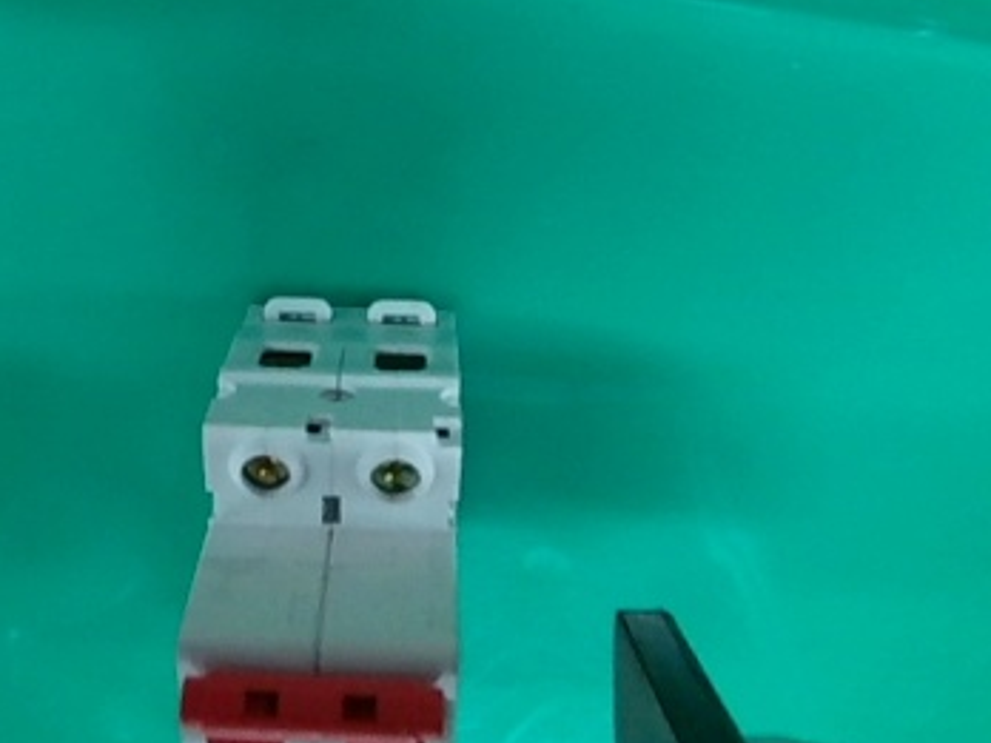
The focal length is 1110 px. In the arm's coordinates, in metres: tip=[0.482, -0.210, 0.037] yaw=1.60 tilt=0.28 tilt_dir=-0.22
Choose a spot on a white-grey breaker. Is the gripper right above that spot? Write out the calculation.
White-grey breaker: pixel (326, 542)
Going straight down, the gripper lands at: (290, 633)
Gap right in the picture ~ 0.006 m
Gap up in the picture ~ 0.020 m
Picture right, in the arm's axes = (cos(yaw), sin(yaw)) = (cos(1.60), sin(1.60)) = (-0.029, 1.000)
Picture up, in the arm's axes = (-sin(yaw), cos(yaw)) = (-1.000, -0.029)
Move = gap right * picture right + gap up * picture up = 0.006 * (-0.029, 1.000) + 0.020 * (-1.000, -0.029) = (-0.020, 0.005) m
Target = tip + move = (0.482, -0.210) + (-0.020, 0.005) = (0.462, -0.205) m
Distance to move = sqrt((-0.020)**2 + 0.005**2) = 0.021 m
Lined up (within 0.02 m)? 0.021 >= 0.02, so no
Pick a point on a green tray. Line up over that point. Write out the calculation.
Green tray: pixel (869, 260)
Going straight down, the gripper lands at: (290, 633)
Gap right in the picture ~ 0.091 m
Gap up in the picture ~ 0.043 m
Picture right, in the arm's axes = (cos(yaw), sin(yaw)) = (cos(1.60), sin(1.60)) = (-0.029, 1.000)
Picture up, in the arm's axes = (-sin(yaw), cos(yaw)) = (-1.000, -0.029)
Move = gap right * picture right + gap up * picture up = 0.091 * (-0.029, 1.000) + 0.043 * (-1.000, -0.029) = (-0.046, 0.090) m
Target = tip + move = (0.482, -0.210) + (-0.046, 0.090) = (0.436, -0.120) m
Distance to move = sqrt((-0.046)**2 + 0.090**2) = 0.101 m
Lined up before the move (within 0.02 m)? 0.101 >= 0.02, so no
